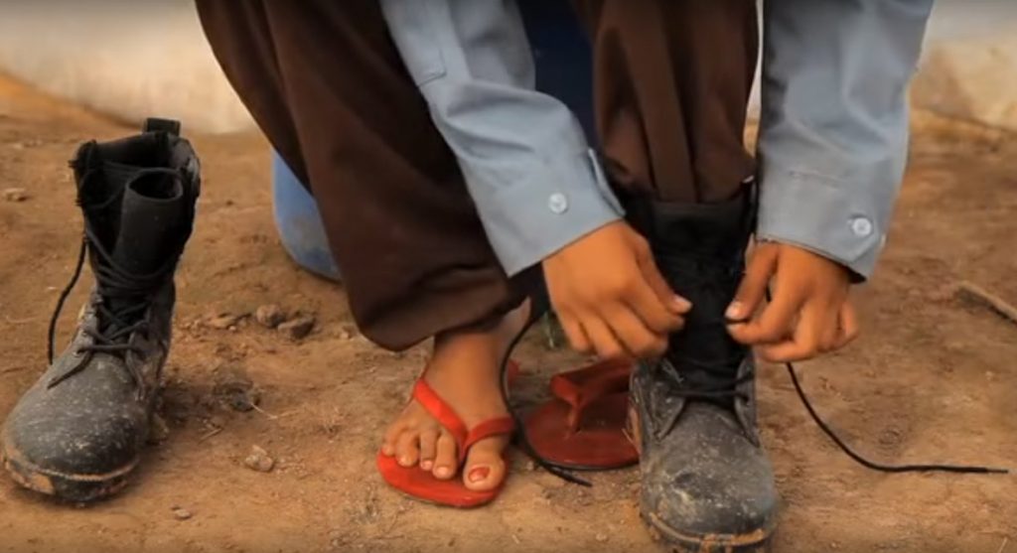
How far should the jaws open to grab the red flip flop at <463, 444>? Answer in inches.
~4.4 inches.
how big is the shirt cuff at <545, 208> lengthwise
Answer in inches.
~4.2 inches.
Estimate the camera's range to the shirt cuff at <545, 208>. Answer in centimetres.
~183.9 centimetres.
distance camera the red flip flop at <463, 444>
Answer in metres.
~2.009 metres.
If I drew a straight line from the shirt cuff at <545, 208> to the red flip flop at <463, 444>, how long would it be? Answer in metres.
~0.275 metres.
